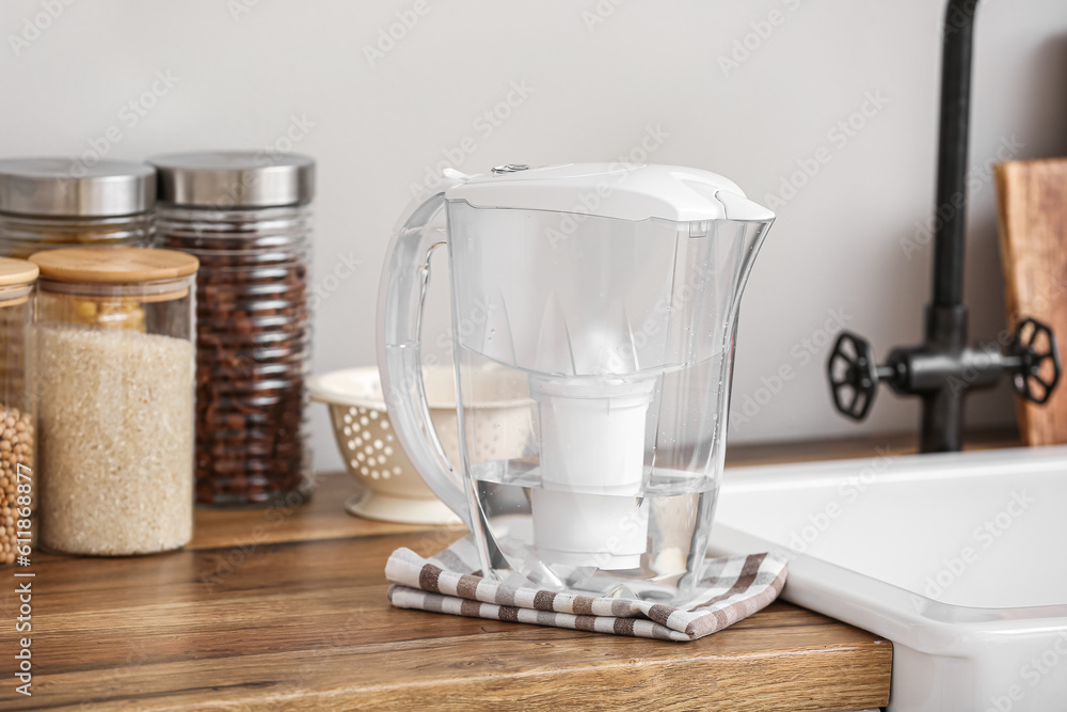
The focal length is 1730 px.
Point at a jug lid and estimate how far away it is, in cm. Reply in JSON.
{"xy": [611, 192], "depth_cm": 99.2}
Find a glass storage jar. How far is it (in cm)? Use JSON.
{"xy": [244, 315], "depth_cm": 126.0}
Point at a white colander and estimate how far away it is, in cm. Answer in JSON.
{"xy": [386, 452], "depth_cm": 123.9}
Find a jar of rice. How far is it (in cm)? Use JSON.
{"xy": [115, 400], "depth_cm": 113.4}
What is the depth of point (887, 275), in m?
1.555
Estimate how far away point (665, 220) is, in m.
0.991
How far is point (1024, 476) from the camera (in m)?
1.328
